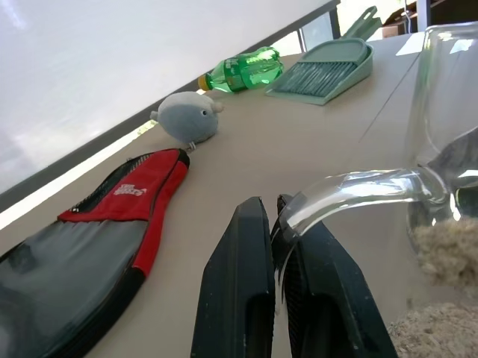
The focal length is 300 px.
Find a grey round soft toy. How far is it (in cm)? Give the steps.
Location: (187, 115)
Opposite edges: (162, 103), (216, 130)
Span in the image = sqrt((216 - 162)^2 + (130 - 103)^2) = 60 px
Real span ≈ 8.5 cm
Distance from the camera = focal length * real span / span in the image = 300 * 8.5 / 60 = 42.5 cm
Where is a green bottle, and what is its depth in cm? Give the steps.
Location: (244, 71)
Opposite edges: (198, 85), (279, 61)
Span in the image = sqrt((279 - 198)^2 + (85 - 61)^2) = 84 px
Real span ≈ 16.4 cm
Distance from the camera = focal length * real span / span in the image = 300 * 16.4 / 84 = 58.6 cm
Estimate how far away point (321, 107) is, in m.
0.39
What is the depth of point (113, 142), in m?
0.67
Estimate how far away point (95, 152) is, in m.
0.64
